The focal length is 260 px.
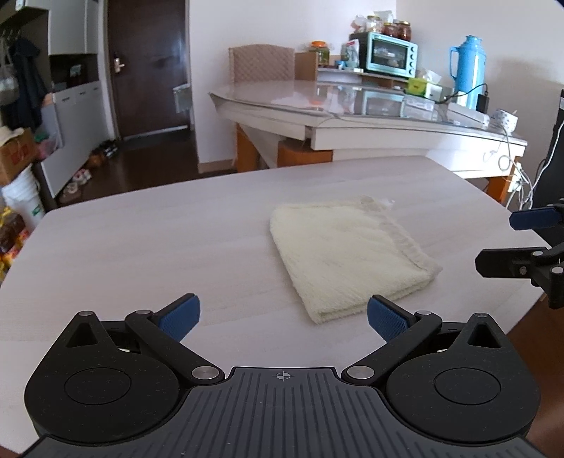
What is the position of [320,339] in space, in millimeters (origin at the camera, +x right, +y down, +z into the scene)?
(28, 81, 183)

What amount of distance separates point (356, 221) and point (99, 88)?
136.10 inches

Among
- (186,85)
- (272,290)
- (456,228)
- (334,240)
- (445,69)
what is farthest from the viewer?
(186,85)

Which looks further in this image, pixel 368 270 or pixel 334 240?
pixel 334 240

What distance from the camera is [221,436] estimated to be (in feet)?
0.119

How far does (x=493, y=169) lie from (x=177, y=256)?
938 millimetres

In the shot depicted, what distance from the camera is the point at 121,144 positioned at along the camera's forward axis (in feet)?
9.144

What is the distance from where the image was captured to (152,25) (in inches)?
85.99

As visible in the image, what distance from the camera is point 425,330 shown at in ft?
0.245

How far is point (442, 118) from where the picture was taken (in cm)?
53.3

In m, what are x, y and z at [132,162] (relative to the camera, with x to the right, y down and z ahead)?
(-1.496, -0.692, 2.251)

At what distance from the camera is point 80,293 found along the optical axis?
206 millimetres

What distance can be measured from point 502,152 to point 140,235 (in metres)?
0.983

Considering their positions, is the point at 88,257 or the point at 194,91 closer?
the point at 88,257

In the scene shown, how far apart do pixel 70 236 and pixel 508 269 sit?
0.476 m

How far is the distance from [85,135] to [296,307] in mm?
2947

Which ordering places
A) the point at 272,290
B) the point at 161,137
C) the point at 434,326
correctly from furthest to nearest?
the point at 161,137
the point at 272,290
the point at 434,326

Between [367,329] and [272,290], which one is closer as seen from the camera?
[367,329]

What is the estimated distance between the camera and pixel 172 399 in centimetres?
4.4

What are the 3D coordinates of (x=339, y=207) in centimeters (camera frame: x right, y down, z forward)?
(6.8, -3.0, 31.3)

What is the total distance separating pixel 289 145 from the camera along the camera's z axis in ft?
1.559

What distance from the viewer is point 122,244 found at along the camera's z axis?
0.273 meters

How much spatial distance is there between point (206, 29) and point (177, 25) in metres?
1.701
